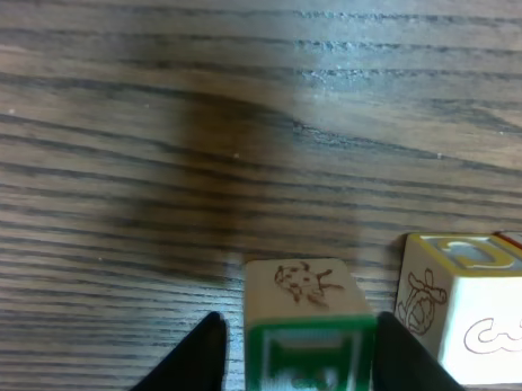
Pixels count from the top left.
If you push the whitish block at pixel (479, 300) sideways from its right side, as seen from the camera, does it move toward the gripper or away from the gripper?
Answer: Toward the gripper
After mirroring the image left-to-right, on which side of the gripper, right or left, would the whitish block at pixel (479, 300) sit?
Answer: Left
